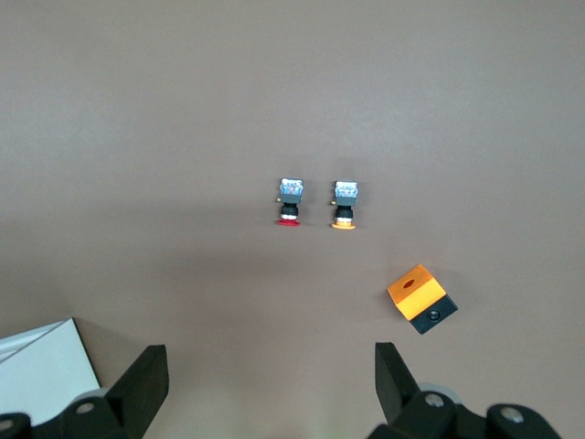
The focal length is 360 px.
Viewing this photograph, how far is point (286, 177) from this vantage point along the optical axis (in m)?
0.593

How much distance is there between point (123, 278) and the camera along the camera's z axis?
646 millimetres

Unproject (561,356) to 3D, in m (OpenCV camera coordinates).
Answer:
(0.466, 0.236, 0.612)

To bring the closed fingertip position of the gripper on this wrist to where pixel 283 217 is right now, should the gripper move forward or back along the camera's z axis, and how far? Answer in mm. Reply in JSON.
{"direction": "forward", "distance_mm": 414}

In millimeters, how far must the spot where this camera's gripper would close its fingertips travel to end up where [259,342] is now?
515

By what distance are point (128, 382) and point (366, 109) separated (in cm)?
53.2

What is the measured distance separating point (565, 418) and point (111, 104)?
96.8 centimetres

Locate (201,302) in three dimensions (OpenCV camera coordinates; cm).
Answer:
(-17.0, 14.8, 64.3)

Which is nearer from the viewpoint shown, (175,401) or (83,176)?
(83,176)

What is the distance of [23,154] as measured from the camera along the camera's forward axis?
2.027 feet

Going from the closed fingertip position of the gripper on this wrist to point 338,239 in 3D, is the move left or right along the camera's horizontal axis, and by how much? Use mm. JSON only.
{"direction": "right", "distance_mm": 86}

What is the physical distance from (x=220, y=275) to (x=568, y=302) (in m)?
0.599

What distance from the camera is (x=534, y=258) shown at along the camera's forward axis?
0.586 m

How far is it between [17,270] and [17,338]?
125 millimetres

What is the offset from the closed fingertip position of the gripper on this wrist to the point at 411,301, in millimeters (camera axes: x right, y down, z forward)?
(189, 63, 373)

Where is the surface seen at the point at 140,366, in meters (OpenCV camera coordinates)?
(-0.061, 0.057, 0.138)

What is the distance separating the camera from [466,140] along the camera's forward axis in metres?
0.561

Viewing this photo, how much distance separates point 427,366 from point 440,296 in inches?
7.14

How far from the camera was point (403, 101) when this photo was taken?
0.558 metres

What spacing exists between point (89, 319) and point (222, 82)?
1.647ft

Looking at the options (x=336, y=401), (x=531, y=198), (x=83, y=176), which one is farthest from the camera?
(x=336, y=401)

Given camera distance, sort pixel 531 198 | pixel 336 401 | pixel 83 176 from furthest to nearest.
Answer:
pixel 336 401 → pixel 83 176 → pixel 531 198

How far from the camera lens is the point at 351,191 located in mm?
562

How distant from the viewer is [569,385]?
620 mm

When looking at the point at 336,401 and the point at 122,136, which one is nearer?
the point at 122,136

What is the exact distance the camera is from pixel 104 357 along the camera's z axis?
0.676 metres

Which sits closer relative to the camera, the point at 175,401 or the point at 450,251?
the point at 450,251
